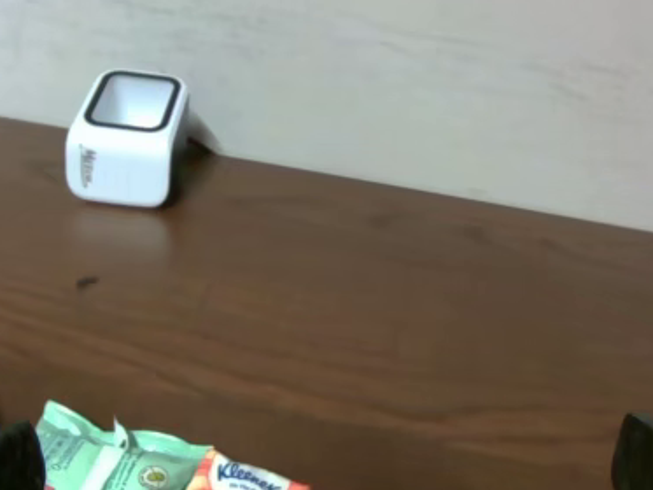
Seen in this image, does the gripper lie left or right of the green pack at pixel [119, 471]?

Right

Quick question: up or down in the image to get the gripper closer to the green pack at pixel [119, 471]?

Down

